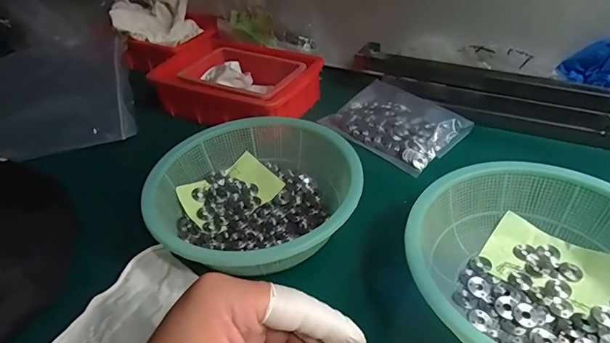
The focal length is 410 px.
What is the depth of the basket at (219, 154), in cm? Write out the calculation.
Endpoints: (141, 196), (361, 196)
Physical size ≈ 20.6 cm
Size in pixels = 361 - 141 = 220 px
Distance from the camera = focal length × physical size / size in pixels = 410 × 20.6 / 220 = 38.4 cm
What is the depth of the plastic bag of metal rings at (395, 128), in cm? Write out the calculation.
Endpoints: (318, 120), (473, 126)
Physical size ≈ 18.9 cm
Size in pixels = √((473 - 318)² + (126 - 120)²) = 155 px
Distance from the camera = focal length × physical size / size in pixels = 410 × 18.9 / 155 = 50.0 cm
